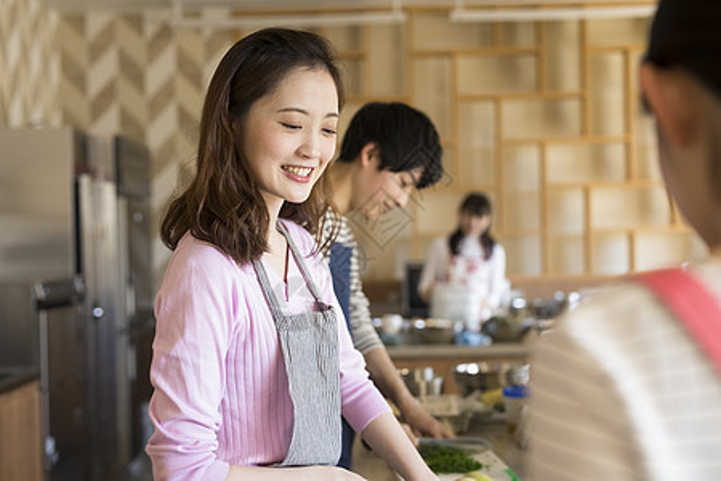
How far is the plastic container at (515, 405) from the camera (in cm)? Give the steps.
Opposite edges: (513, 385), (513, 432)
Real size ≈ 12.2 cm
Apparent size = 432 − 385 = 47 px
Focal length ≈ 970 px
Distance = focal length × real size ÷ apparent size = 970 × 12.2 ÷ 47 = 251.8 cm
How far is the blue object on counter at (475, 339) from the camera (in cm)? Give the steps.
Opposite edges: (455, 337), (491, 341)
Real size ≈ 17.1 cm
Apparent size = √((491 − 455)² + (341 − 337)²) = 36 px
Distance = focal length × real size ÷ apparent size = 970 × 17.1 ÷ 36 = 460.8 cm
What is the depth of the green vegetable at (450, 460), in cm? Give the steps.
Opposite edges: (418, 447), (482, 466)
Real size ≈ 13.9 cm
Apparent size = √((482 − 418)² + (466 − 447)²) = 67 px
Distance = focal length × real size ÷ apparent size = 970 × 13.9 ÷ 67 = 201.2 cm
